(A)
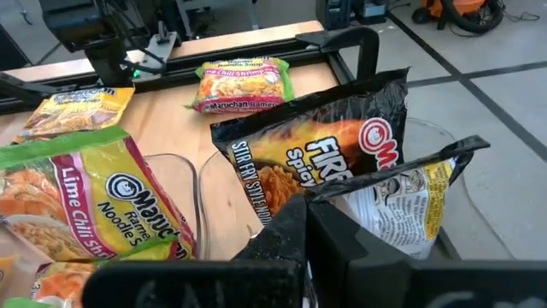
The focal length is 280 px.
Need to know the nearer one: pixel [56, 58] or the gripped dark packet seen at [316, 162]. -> The nearer one is the gripped dark packet seen at [316, 162].
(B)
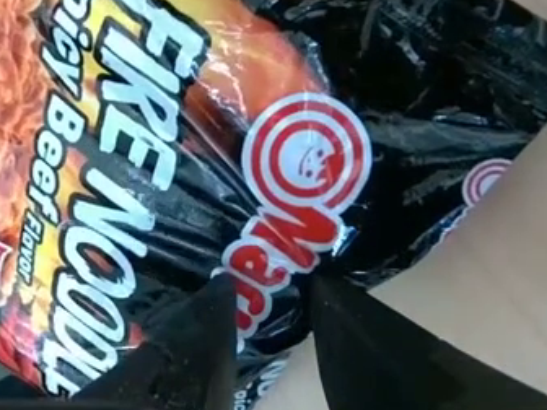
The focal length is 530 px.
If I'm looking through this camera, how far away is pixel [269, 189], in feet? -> The camera is 0.3 ft from pixel [269, 189].
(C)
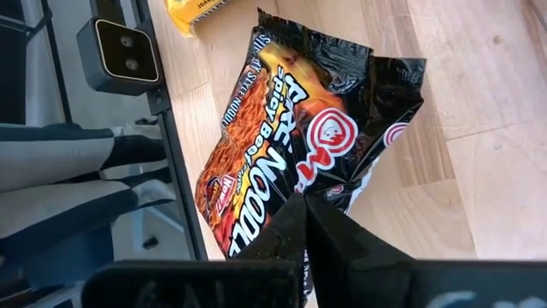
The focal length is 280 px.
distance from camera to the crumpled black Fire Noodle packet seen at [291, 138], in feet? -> Roughly 0.4 ft from the viewpoint.
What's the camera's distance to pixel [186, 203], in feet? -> The depth is 0.8 ft.
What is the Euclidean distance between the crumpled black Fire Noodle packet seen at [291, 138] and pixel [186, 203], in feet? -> I get 0.5 ft.
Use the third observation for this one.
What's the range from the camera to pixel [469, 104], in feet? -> Estimated at 0.5 ft.
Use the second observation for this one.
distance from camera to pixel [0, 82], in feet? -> That's 0.4 ft.
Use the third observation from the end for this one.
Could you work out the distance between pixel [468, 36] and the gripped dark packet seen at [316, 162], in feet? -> My estimate is 8.7 ft.
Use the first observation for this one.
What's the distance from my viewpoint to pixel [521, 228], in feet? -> About 3.5 ft.
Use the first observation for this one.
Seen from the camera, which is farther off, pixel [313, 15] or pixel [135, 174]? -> My answer is pixel [313, 15].
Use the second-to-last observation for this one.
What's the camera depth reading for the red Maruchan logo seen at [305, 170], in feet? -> Somewhere near 0.3 ft.
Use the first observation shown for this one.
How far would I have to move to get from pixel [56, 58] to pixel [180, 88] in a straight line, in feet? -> Looks like 10.2 ft.
